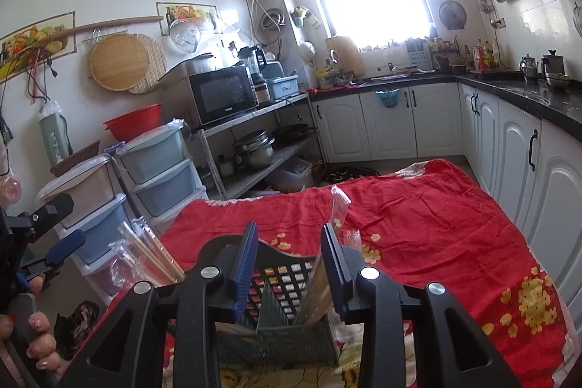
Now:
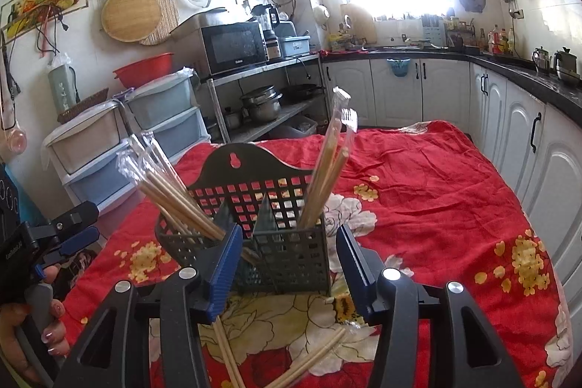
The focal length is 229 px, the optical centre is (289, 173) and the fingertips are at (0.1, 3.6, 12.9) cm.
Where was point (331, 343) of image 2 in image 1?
out of view
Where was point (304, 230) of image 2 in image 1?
[309, 326]
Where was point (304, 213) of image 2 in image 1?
[306, 301]
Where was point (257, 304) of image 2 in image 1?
[267, 379]
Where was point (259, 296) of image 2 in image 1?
[268, 370]
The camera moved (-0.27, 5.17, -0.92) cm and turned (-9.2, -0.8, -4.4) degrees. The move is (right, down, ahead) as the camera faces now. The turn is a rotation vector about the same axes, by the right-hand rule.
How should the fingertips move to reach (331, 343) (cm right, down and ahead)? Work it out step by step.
Same point in image 1: out of view, so can't triangulate
Estimated depth ≈ 17.0 cm
Right of the camera ≈ 4.1 cm
Down from the camera ≈ 16.1 cm
Offset = (right, down, depth) − fingertips = (4.1, 16.1, 17.0) − (0.1, 3.6, 12.9) = (4.0, 12.5, 4.1) cm
Is that point where the fingertips would close? no
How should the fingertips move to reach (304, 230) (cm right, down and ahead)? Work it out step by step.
Same point in image 1: (309, 326)
Lens distortion: too large to triangulate
Estimated depth ≈ 18.1 cm
Right of the camera = (x − centre x) × depth / focal length = (304 − 289) × 18.1 / 229 = 1.2 cm
Down from the camera = (y − centre y) × depth / focal length = (230 − 173) × 18.1 / 229 = 4.5 cm
Offset = (right, down, depth) − fingertips = (1.2, 4.5, 18.1) − (0.1, 3.6, 12.9) = (1.1, 0.9, 5.2) cm
Is that point where the fingertips would close? no
